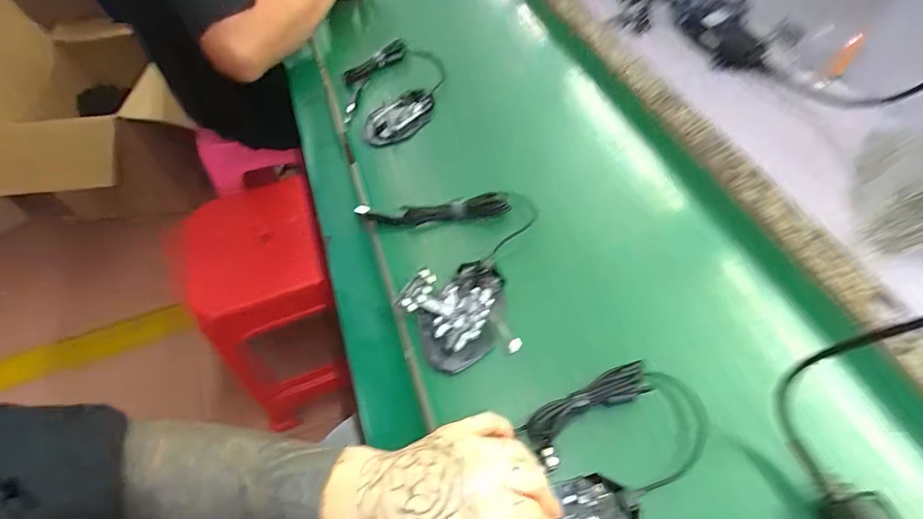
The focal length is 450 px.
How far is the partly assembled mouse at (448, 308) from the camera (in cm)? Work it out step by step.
Endpoints: (354, 213), (537, 213)
Physical size ≈ 19.1 cm
Apparent size = 537 - 354 = 183 px
Depth = focal length · physical size / apparent size = 450 · 19.1 / 183 = 47.0 cm
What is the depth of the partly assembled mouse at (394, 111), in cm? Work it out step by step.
Endpoints: (394, 40), (394, 144)
Physical size ≈ 15.7 cm
Apparent size = 144 - 40 = 104 px
Depth = focal length · physical size / apparent size = 450 · 15.7 / 104 = 67.9 cm
